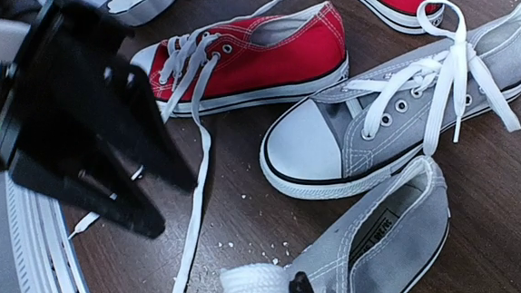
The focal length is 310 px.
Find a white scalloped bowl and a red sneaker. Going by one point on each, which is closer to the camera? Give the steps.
White scalloped bowl: pixel (142, 7), depth ≈ 40.5 cm
Red sneaker: pixel (279, 58), depth ≈ 25.8 cm
Comparison: 25.8 < 40.5
Closer to the camera: red sneaker
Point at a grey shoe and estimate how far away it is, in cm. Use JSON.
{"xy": [348, 135], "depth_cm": 20.2}
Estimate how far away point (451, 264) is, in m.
0.178
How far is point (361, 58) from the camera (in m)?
0.288
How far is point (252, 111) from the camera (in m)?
0.293
